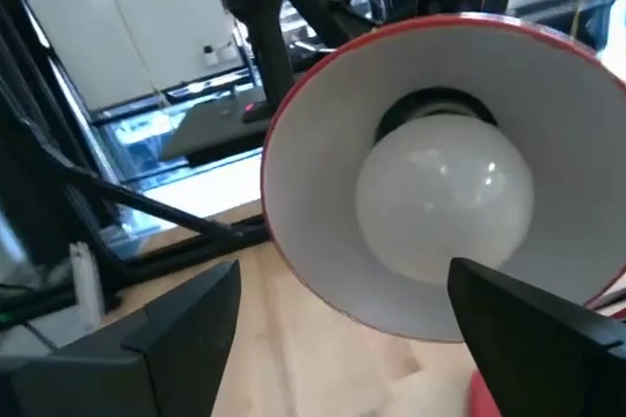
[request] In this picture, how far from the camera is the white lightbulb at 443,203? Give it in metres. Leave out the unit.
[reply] 0.122
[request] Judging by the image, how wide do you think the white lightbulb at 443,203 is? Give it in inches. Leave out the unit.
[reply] 2.4
